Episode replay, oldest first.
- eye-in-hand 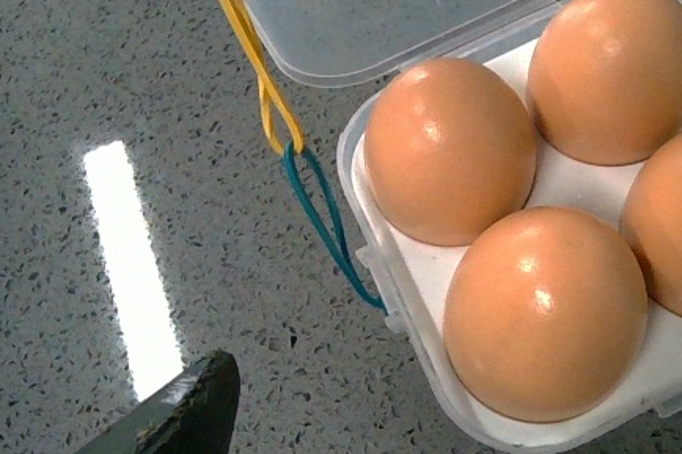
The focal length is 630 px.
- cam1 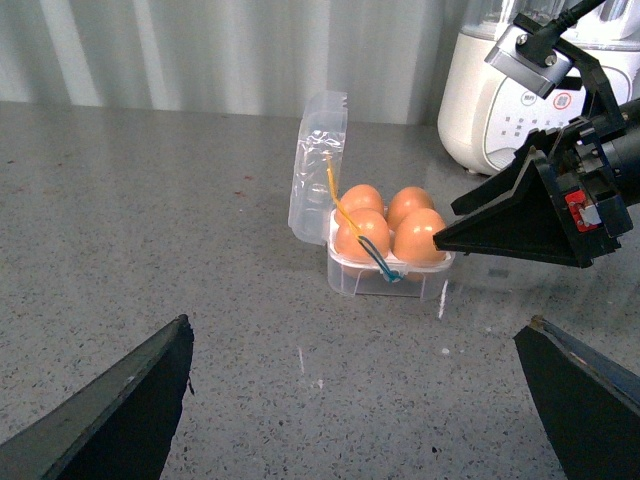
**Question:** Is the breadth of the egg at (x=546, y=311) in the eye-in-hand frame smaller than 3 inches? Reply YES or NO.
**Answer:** YES

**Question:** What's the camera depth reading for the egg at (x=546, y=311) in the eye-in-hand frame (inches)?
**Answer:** 4.6 inches

